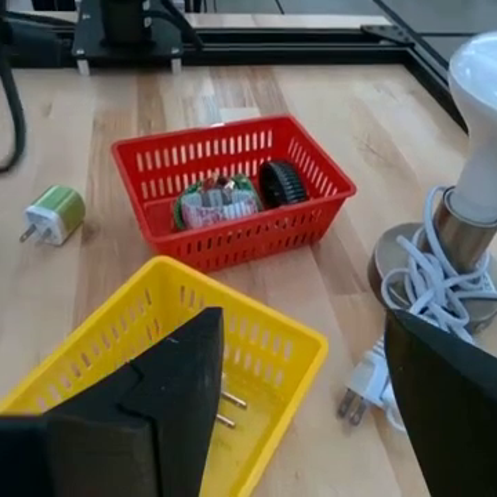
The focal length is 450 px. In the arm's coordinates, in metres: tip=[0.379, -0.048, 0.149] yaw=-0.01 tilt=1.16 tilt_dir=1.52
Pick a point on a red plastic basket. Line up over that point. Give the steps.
Red plastic basket: at (166, 160)
Spot straight below the gripper: (267, 482)
Error right in the picture ≈ -0.079 m
Error up in the picture ≈ 0.243 m
Picture right, in the arm's axes = (cos(yaw), sin(yaw)) = (cos(-0.01), sin(-0.01)) = (1.000, -0.010)
Picture up, in the arm's axes = (-sin(yaw), cos(yaw)) = (0.010, 1.000)
Move = error right × picture right + error up × picture up = -0.079 × (1.000, -0.010) + 0.243 × (0.010, 1.000) = (-0.077, 0.244) m
Target = tip + move = (0.379, -0.048) + (-0.077, 0.244) = (0.302, 0.196) m
Length of the move = √((-0.077)² + 0.244²) = 0.256 m
Lined up before the move (within 0.02 m)? 0.256 ≥ 0.02, so no
